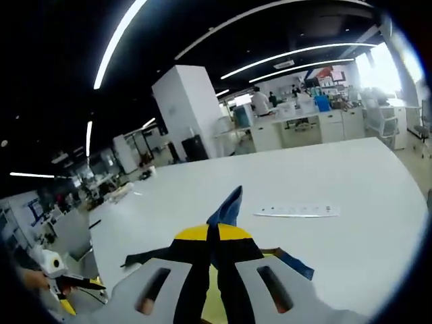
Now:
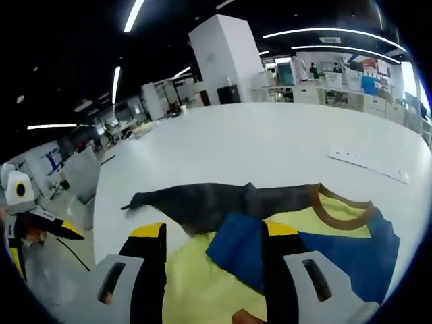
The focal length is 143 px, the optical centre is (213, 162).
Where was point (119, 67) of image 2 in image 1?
[91, 122]
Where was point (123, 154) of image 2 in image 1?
[107, 218]
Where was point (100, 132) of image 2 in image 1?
[76, 184]
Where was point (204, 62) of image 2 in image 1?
[168, 114]
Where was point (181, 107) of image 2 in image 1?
[151, 167]
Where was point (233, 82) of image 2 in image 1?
[195, 132]
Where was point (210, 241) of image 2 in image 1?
hidden
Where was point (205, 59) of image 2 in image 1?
[168, 111]
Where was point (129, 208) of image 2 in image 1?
[125, 266]
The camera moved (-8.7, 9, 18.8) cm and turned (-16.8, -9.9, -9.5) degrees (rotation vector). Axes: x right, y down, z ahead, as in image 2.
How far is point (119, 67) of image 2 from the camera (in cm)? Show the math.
Match in image 1: (91, 122)
Lens distortion: too large to triangulate
Depth ≈ 279.3 cm
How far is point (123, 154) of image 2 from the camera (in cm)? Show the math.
Match in image 1: (107, 218)
Lens distortion: too large to triangulate
Depth ≈ 81.5 cm
